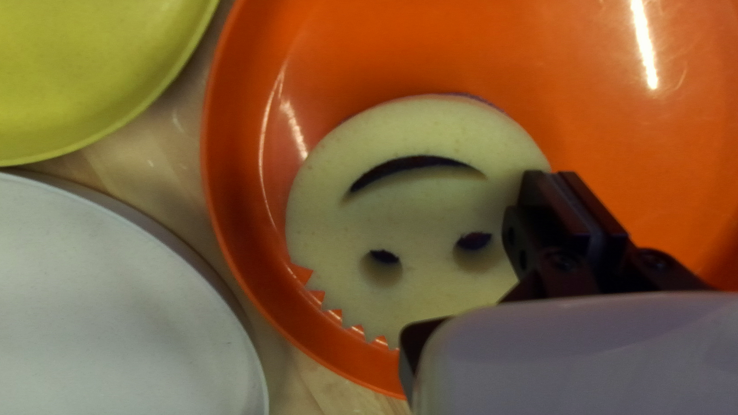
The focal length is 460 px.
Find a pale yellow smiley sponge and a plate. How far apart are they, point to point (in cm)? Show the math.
Pale yellow smiley sponge: at (409, 141), depth ~ 15.1 cm
Plate: at (434, 34), depth ~ 17.9 cm
Difference in the image plane ~ 4.8 cm
Depth difference = 17.9 - 15.1 = 2.8 cm
Total distance = sqrt(difference in the image plane**2 + depth difference**2) = sqrt(4.8**2 + 2.8**2) = 5.6 cm
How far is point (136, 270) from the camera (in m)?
0.235
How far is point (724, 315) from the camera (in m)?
0.075
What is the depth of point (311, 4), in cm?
17.5
